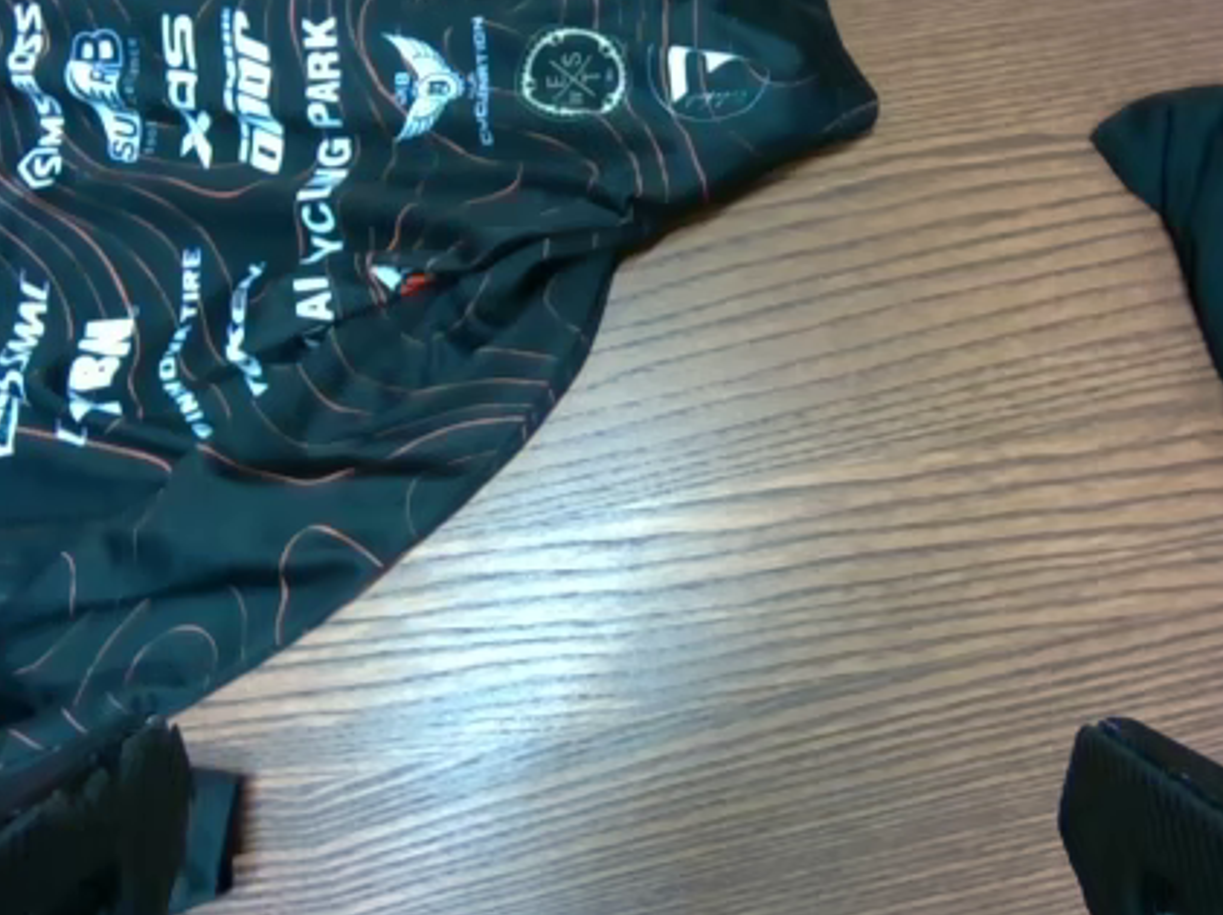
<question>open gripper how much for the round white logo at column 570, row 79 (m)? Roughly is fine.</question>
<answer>0.04 m</answer>
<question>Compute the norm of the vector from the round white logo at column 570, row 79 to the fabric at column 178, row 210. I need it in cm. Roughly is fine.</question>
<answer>16 cm</answer>
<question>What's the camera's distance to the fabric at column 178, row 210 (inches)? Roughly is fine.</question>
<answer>14 in</answer>
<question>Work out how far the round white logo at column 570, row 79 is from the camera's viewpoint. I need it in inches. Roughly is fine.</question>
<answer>14 in</answer>
